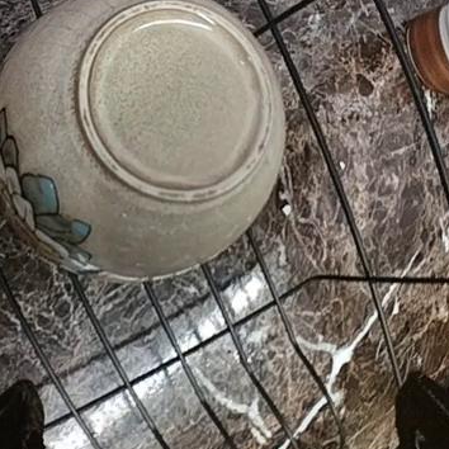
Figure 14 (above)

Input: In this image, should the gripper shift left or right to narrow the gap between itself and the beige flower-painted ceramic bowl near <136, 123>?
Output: left
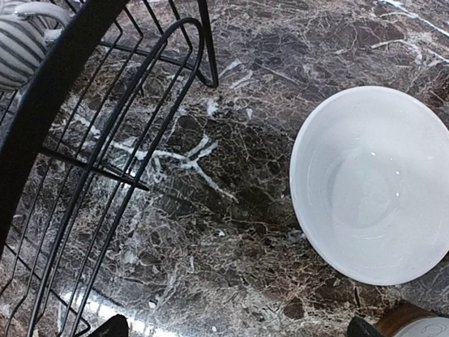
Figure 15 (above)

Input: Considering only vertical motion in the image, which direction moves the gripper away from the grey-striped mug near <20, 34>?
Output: down
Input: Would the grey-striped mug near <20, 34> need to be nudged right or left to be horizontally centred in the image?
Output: right
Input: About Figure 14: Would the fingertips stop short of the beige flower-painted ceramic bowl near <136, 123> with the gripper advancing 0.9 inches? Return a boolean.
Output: True
